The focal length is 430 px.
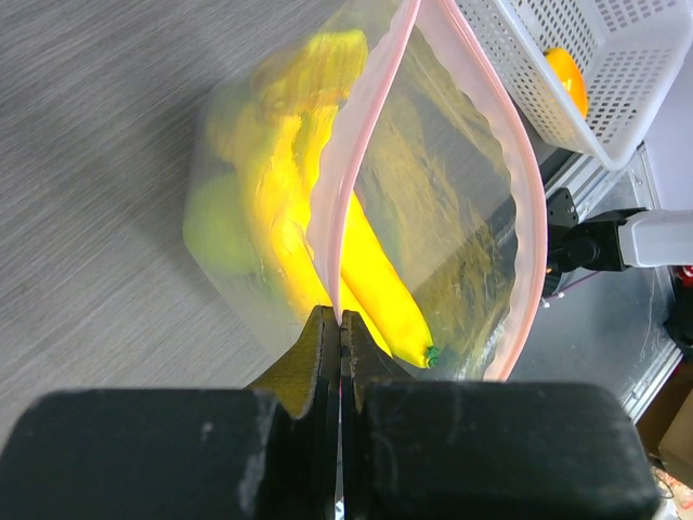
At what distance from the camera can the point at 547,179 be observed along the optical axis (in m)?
0.630

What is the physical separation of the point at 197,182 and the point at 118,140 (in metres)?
0.071

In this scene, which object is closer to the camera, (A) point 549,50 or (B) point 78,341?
(B) point 78,341

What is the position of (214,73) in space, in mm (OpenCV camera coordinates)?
(-120, -171, 382)

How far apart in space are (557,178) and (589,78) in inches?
5.87

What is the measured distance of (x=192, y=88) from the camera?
0.376m

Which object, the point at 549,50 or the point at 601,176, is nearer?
the point at 549,50

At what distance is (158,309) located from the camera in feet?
1.290

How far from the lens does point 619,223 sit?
0.484m

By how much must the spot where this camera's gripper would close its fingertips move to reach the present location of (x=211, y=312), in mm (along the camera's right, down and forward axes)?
(-130, 31, 268)

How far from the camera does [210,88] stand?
1.255 ft

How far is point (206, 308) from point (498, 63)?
434mm

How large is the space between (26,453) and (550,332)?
75.1 centimetres

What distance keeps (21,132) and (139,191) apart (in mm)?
91

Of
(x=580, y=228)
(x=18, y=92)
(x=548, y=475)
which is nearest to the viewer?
(x=548, y=475)

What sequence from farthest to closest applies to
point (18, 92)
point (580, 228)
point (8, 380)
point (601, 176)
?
point (601, 176) → point (580, 228) → point (8, 380) → point (18, 92)

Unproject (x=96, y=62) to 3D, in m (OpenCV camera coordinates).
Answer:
(-0.202, -0.161, 0.339)

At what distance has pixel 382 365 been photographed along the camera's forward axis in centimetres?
9.3

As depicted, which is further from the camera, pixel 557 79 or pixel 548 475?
pixel 557 79

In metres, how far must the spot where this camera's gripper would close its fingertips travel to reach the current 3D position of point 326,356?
0.051

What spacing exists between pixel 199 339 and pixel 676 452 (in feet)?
3.961

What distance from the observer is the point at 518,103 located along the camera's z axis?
55.8cm

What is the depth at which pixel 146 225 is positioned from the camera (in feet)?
1.237

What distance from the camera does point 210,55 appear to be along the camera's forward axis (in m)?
0.378

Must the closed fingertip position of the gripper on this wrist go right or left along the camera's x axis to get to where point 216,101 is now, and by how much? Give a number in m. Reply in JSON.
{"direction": "left", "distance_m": 0.114}

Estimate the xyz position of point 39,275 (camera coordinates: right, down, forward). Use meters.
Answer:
(-0.252, 0.011, 0.344)

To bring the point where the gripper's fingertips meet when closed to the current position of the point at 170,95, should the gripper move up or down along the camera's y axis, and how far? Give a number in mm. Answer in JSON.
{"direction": "up", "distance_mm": 164}
